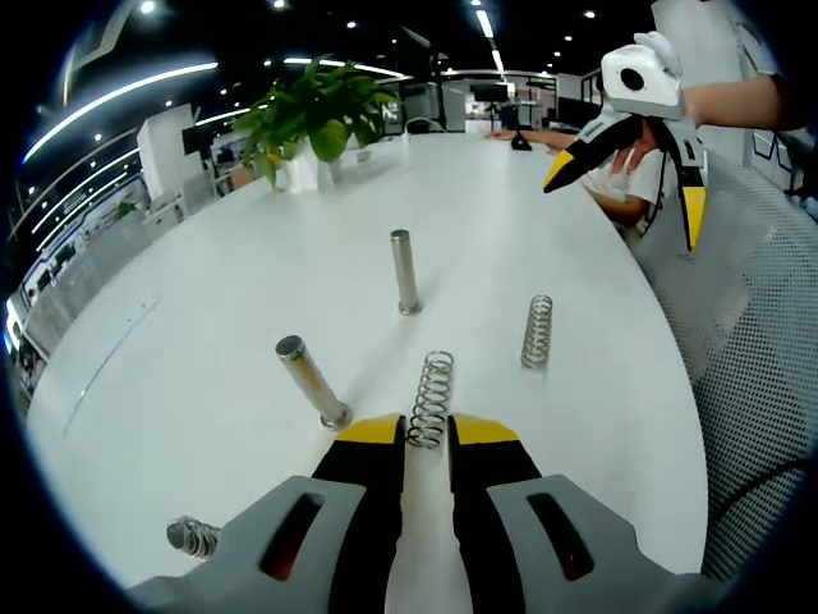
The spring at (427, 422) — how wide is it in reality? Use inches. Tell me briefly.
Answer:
The real-world width of the spring at (427, 422) is close to 0.7 in.
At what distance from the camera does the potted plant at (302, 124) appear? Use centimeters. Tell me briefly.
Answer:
The depth of the potted plant at (302, 124) is 39.1 cm.
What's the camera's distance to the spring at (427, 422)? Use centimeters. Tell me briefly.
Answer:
Measured from the camera, the spring at (427, 422) is 12.2 cm away.
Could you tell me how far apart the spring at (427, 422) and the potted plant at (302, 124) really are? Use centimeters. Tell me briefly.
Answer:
The Euclidean distance from the spring at (427, 422) to the potted plant at (302, 124) measures 51.6 cm.
